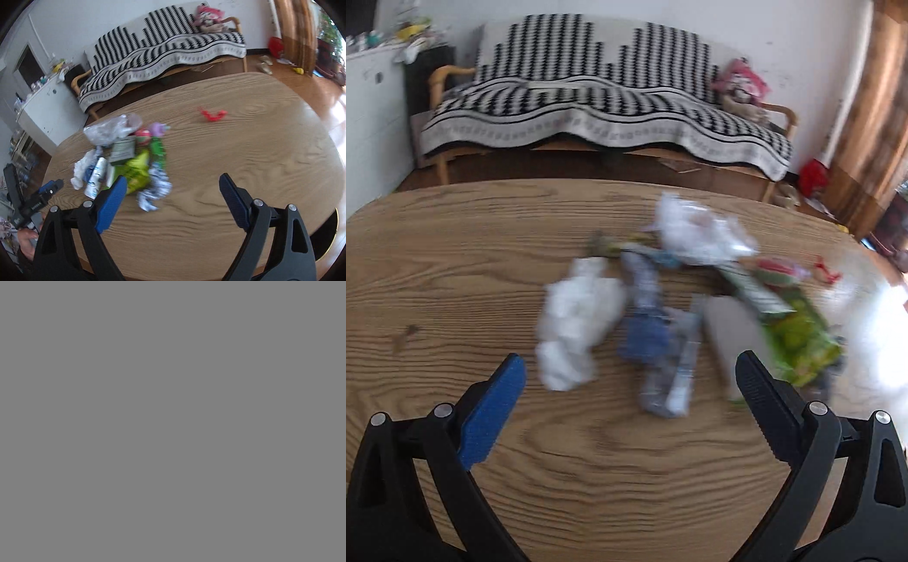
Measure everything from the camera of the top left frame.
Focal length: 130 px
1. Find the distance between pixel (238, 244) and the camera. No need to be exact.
141 millimetres.
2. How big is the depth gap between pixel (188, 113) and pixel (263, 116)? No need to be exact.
87 millimetres.
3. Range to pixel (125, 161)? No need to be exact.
268 millimetres.
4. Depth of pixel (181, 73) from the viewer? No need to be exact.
1519 millimetres.
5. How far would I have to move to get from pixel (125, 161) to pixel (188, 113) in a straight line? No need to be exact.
204 millimetres.
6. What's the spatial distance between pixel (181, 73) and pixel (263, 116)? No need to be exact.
1490 millimetres.
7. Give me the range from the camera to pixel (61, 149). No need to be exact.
533 millimetres.
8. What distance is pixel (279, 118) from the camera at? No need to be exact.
248 millimetres.
